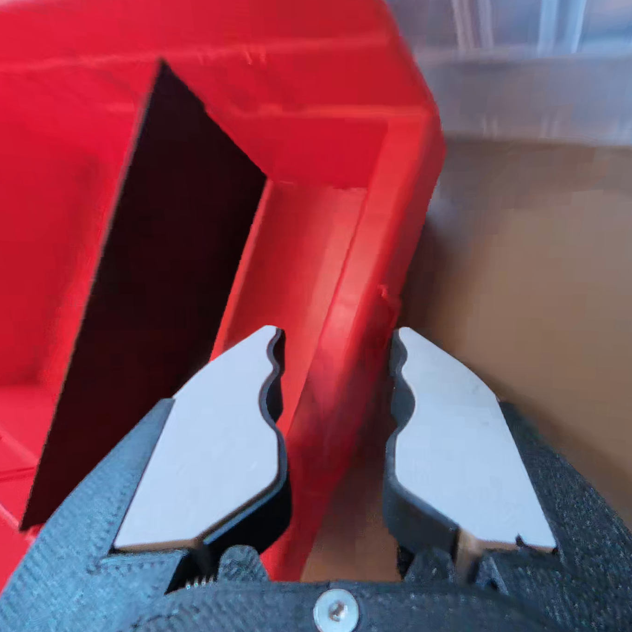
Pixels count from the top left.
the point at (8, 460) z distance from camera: 20 cm.
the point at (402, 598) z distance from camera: 5 cm.
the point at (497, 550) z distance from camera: 6 cm.
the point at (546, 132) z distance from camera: 16 cm.
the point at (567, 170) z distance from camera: 15 cm.
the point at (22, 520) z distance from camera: 15 cm.
